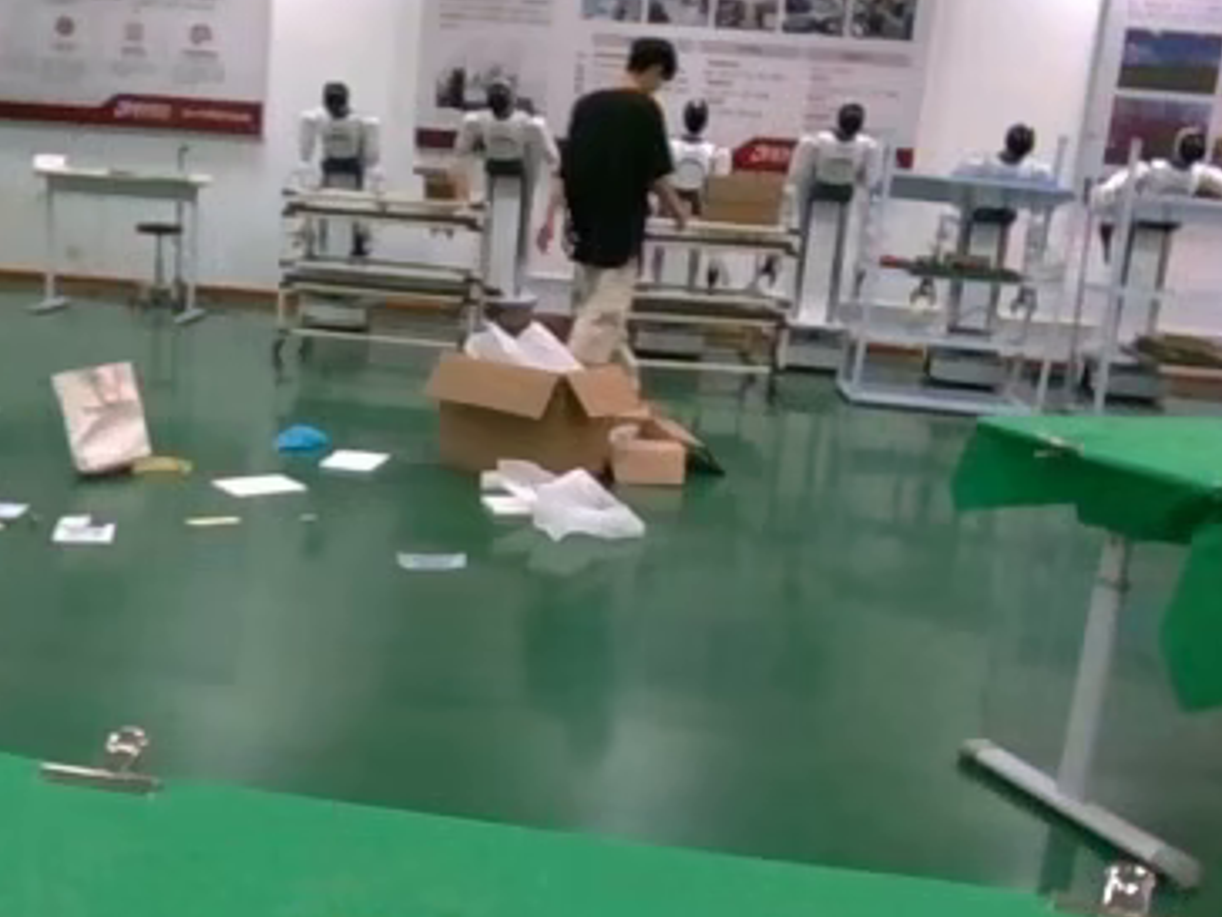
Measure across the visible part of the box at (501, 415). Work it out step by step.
Actual size ~ 57.6 cm
Edge pixels: (439, 410), (613, 425)
Size in pixels = sqrt((613 - 439)**2 + (425 - 410)**2) = 175 px
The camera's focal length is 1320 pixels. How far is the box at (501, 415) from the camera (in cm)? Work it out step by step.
Distance = focal length * actual size / size in pixels = 1320 * 57.6 / 175 = 434.5 cm
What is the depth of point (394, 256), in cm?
657.9
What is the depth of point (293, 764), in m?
2.472
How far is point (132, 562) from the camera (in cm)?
337.6
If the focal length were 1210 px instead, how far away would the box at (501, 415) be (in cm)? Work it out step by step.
Distance = focal length * actual size / size in pixels = 1210 * 57.6 / 175 = 398.3 cm
